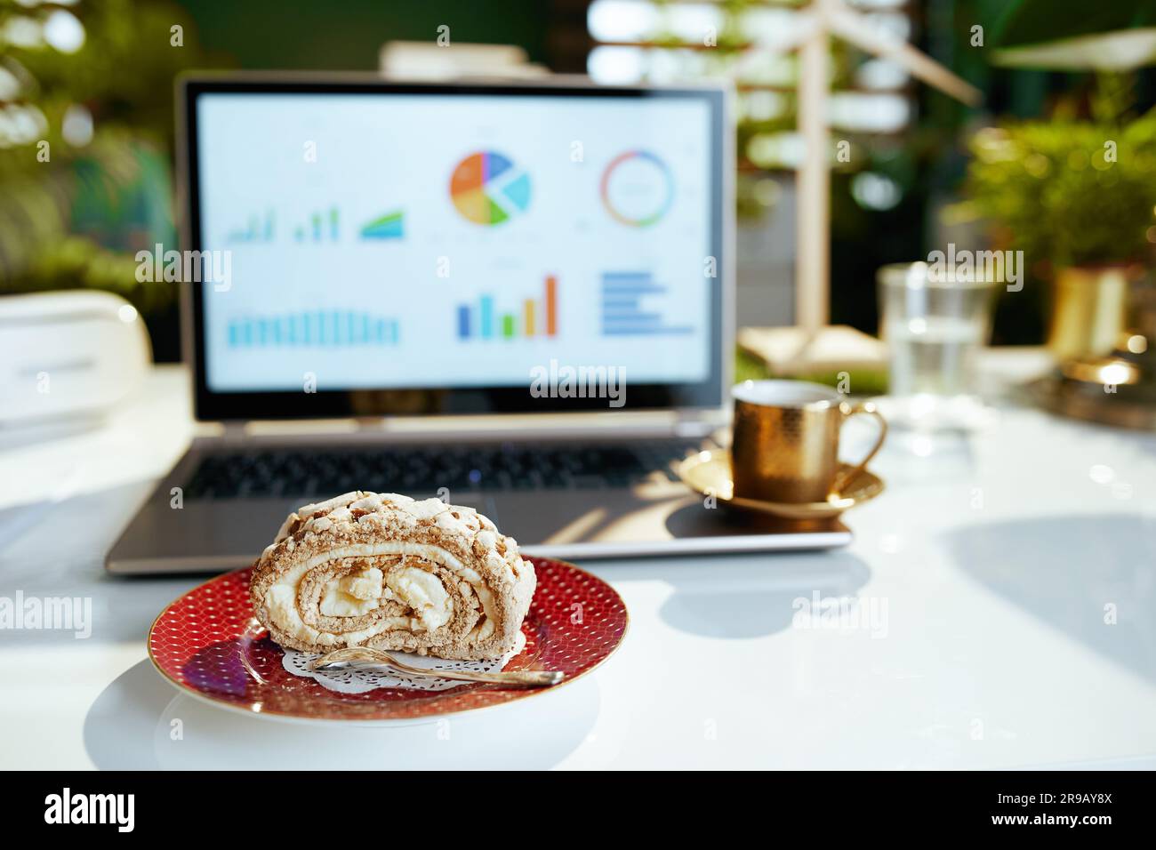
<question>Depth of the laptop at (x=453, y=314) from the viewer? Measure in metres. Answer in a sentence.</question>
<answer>The distance between the lens and the laptop at (x=453, y=314) is 1.014 metres.</answer>
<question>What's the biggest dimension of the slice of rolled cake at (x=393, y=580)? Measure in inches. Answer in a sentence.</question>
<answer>The physical length of the slice of rolled cake at (x=393, y=580) comes to roughly 4.5 inches.</answer>
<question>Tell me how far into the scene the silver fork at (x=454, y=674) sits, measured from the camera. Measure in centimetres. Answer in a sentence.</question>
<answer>From where the picture was taken, the silver fork at (x=454, y=674) is about 62.0 centimetres away.</answer>
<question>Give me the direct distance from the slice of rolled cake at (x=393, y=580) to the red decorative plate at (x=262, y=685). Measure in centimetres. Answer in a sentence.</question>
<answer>Taking depth into account, the slice of rolled cake at (x=393, y=580) and the red decorative plate at (x=262, y=685) are 6.8 centimetres apart.</answer>
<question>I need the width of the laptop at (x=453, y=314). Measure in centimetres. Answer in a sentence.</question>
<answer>The span of the laptop at (x=453, y=314) from edge to edge is 35.2 centimetres.</answer>
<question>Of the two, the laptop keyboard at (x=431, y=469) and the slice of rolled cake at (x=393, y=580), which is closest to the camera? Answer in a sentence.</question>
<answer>Weighing the laptop keyboard at (x=431, y=469) against the slice of rolled cake at (x=393, y=580) for camera distance, the nearer is the slice of rolled cake.</answer>
